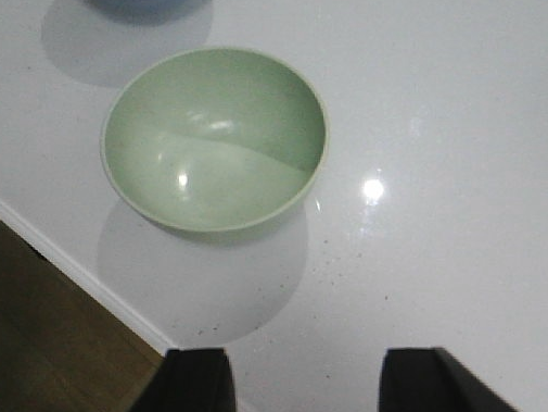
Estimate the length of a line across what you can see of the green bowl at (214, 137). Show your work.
Real size ≈ 12.8 cm
Opposite edges: (101, 139), (326, 139)
Apparent size = 326 − 101 = 225 px
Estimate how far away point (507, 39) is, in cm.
43.7
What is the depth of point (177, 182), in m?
0.349
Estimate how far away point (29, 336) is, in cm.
118.4
